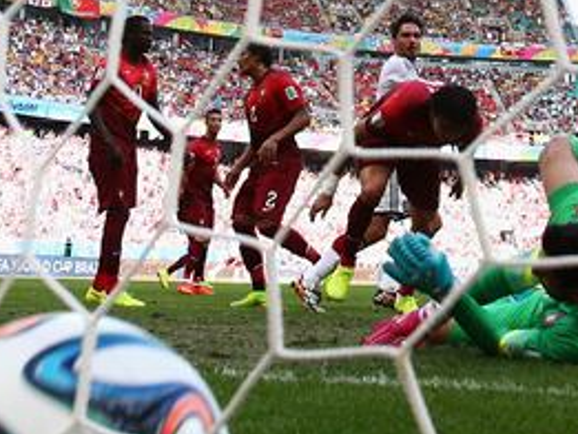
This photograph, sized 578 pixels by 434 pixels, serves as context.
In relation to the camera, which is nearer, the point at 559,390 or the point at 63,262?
the point at 559,390

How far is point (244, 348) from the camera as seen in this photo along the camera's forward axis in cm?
535

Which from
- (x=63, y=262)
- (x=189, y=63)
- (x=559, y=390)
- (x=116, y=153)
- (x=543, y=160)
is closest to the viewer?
(x=559, y=390)

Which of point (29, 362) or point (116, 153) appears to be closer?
point (29, 362)

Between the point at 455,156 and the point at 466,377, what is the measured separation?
2.84 meters

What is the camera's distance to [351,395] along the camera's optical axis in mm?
3869

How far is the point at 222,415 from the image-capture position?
1612 mm

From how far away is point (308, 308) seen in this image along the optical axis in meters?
8.11

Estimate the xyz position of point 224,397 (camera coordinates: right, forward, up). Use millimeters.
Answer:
(-194, 3626, -546)

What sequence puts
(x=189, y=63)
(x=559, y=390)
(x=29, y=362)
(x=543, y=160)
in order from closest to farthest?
(x=29, y=362), (x=559, y=390), (x=543, y=160), (x=189, y=63)

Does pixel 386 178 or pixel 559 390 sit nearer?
pixel 559 390

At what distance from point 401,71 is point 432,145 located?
22.5 inches

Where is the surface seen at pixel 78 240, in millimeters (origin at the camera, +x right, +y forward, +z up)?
(-4305, 24436, -472)

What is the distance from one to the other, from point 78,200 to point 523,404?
2284cm

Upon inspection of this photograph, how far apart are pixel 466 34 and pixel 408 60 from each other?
33491mm

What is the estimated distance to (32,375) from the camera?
60.0 inches

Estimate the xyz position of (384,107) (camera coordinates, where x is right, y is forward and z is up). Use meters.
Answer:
(0.55, 7.18, 0.64)

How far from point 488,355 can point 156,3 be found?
99.3ft

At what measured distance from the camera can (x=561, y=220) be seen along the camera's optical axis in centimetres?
476

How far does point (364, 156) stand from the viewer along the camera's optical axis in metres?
1.49

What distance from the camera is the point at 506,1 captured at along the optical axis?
42521mm

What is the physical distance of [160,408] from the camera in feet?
5.03

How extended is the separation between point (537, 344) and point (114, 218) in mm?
3287
